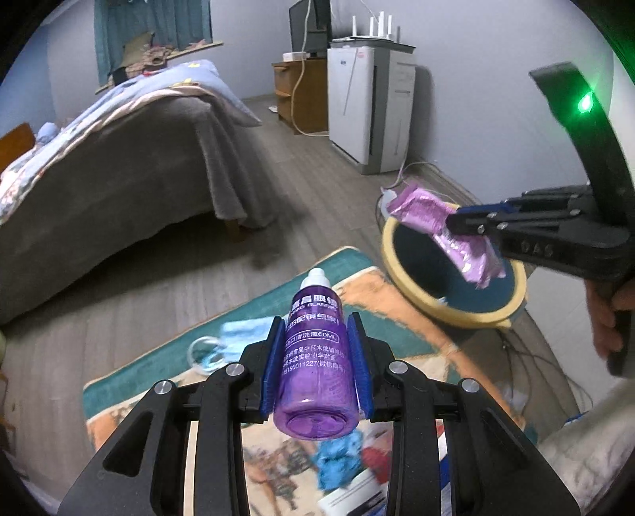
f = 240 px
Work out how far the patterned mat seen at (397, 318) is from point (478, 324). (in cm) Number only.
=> 10.9
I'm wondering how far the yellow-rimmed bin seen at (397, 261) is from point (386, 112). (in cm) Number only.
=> 79.0
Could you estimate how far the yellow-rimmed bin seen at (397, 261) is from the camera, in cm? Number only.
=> 32.1
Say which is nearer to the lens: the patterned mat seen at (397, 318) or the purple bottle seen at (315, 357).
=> purple bottle
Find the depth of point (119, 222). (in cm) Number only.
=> 51.5
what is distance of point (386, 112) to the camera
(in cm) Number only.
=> 81.4
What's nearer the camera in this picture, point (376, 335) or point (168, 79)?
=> point (376, 335)
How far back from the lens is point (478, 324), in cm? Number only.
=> 25.1
